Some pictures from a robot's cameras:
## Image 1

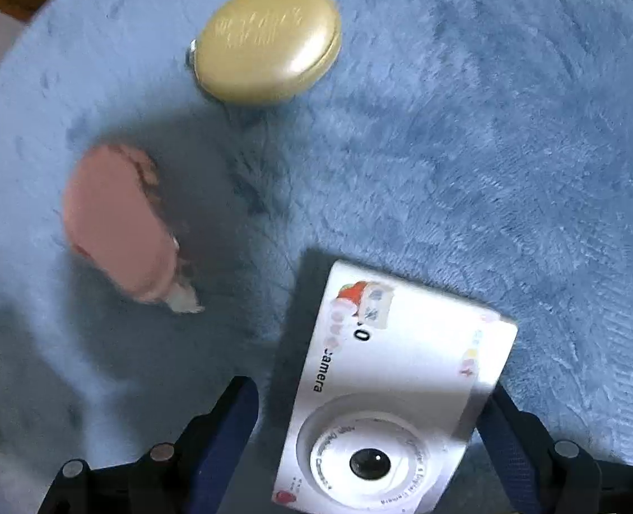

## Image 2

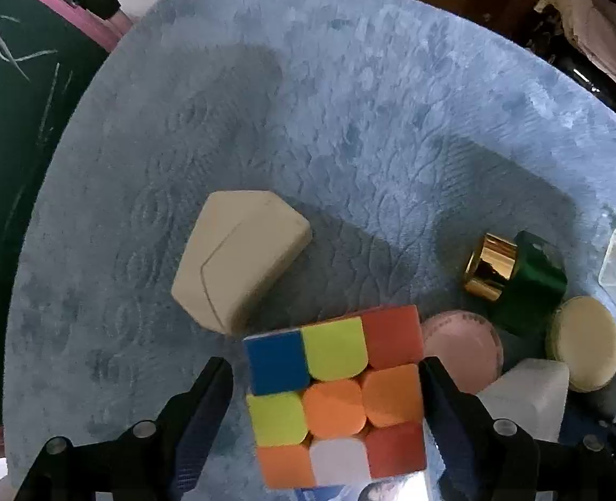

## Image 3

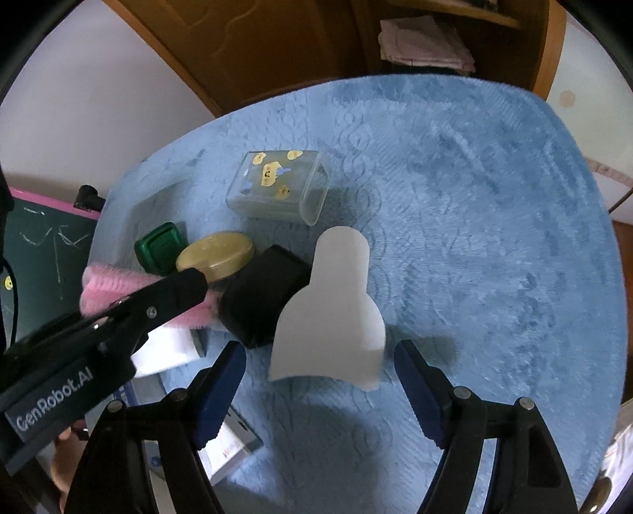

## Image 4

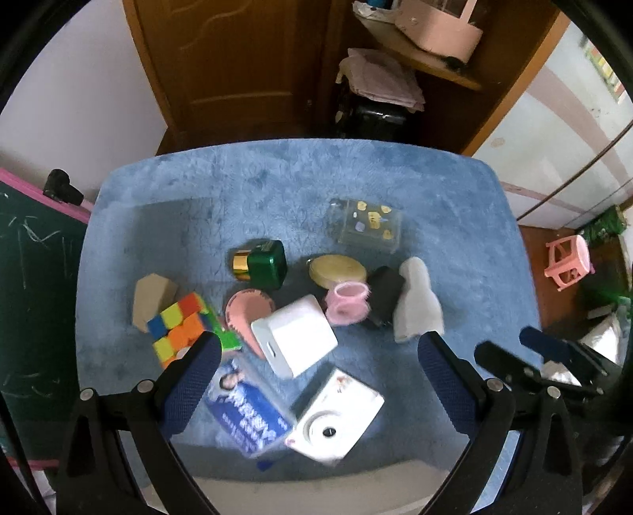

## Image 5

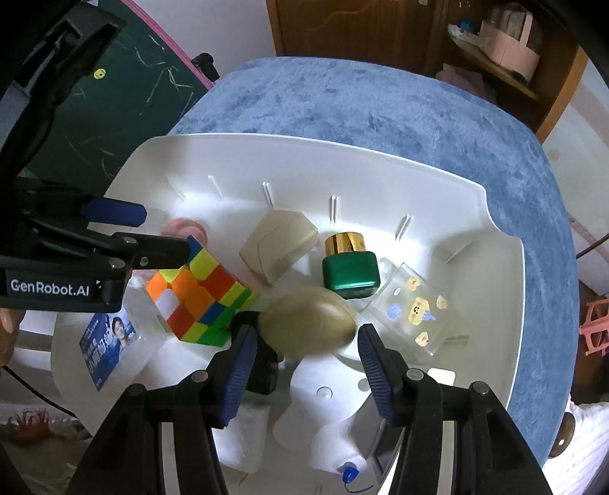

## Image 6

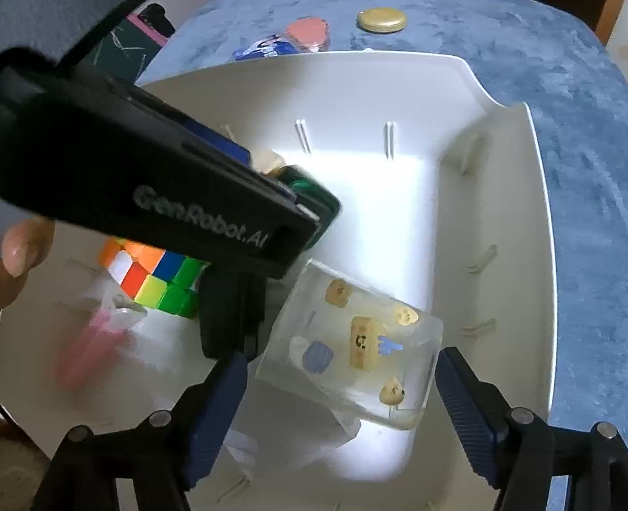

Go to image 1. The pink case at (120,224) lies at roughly 0.103 m from the camera.
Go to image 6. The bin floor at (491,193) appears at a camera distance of 0.152 m.
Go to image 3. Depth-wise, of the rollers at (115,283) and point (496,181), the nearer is the rollers at (115,283).
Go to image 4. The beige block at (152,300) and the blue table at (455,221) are 0.366 m apart.
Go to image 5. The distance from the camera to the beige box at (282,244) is 0.174 m.
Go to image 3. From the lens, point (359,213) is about 0.147 m away.
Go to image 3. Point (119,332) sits 0.064 m from the camera.
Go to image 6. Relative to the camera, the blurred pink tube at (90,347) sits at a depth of 0.188 m.
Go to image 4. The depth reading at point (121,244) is 0.231 m.
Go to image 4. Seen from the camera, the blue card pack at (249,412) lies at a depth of 0.171 m.
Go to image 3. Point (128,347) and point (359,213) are 0.141 m apart.
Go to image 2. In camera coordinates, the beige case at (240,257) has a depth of 0.127 m.
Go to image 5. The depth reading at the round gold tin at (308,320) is 0.120 m.
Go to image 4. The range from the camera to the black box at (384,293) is 0.224 m.
